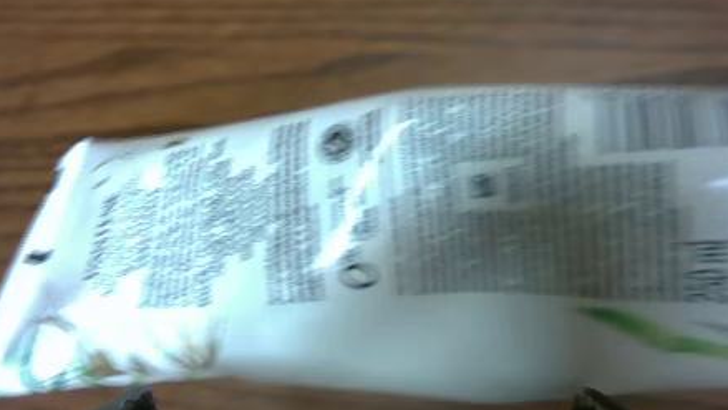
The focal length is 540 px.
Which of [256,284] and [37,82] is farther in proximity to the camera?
[37,82]

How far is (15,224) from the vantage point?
17.0cm

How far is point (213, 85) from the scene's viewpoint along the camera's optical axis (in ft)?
0.513

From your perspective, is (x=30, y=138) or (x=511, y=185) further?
(x=30, y=138)

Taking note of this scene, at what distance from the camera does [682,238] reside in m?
0.106

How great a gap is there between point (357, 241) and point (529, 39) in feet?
0.218

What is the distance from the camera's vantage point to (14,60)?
6.99 inches

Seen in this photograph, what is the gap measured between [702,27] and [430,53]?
0.063 meters

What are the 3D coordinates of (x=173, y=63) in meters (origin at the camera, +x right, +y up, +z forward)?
(-0.057, 0.042, 0.161)

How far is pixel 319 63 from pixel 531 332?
0.088 metres

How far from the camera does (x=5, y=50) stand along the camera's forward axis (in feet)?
0.587

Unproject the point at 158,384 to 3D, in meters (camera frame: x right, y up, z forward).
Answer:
(-0.059, -0.051, 0.151)

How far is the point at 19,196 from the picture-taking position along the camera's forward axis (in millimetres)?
171

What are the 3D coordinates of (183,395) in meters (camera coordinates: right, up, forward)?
(-0.051, -0.053, 0.148)

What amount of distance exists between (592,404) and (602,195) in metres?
0.044

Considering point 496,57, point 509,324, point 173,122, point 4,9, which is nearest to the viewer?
point 509,324

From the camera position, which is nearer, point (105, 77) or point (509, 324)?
point (509, 324)

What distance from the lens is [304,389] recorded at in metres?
0.139

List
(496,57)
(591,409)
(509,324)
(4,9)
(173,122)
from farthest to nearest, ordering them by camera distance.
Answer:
(4,9) → (173,122) → (496,57) → (509,324) → (591,409)

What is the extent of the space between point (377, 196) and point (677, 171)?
0.061 m

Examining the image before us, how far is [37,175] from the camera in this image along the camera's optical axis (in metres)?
0.170

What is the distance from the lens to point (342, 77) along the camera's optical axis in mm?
146

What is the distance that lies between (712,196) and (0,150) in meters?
0.201
